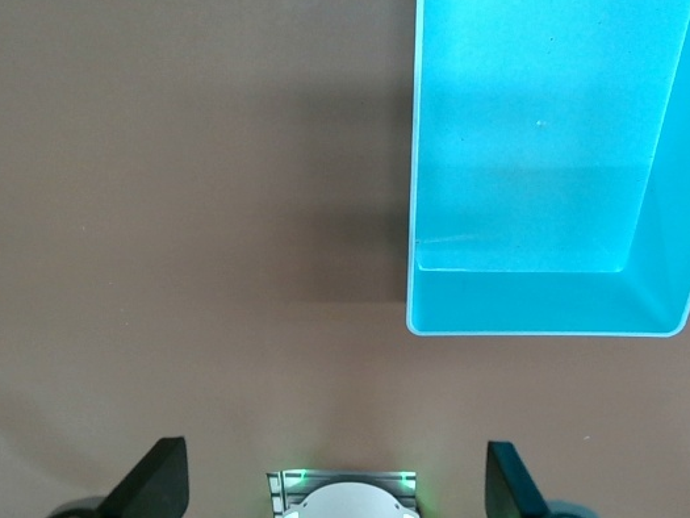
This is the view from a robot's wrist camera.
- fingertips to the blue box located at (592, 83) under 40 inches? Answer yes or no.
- yes
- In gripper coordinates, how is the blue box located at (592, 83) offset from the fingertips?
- right: 8.0 inches, then up: 7.4 inches, then forward: 11.8 inches
